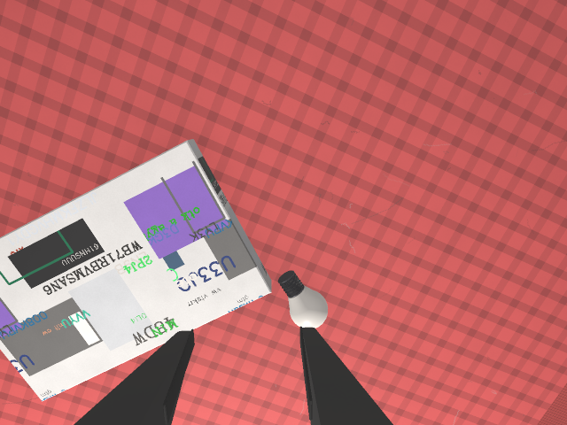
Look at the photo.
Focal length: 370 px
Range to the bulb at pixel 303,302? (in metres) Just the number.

0.250

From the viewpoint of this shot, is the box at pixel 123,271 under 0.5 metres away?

yes

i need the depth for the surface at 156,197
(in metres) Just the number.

0.231

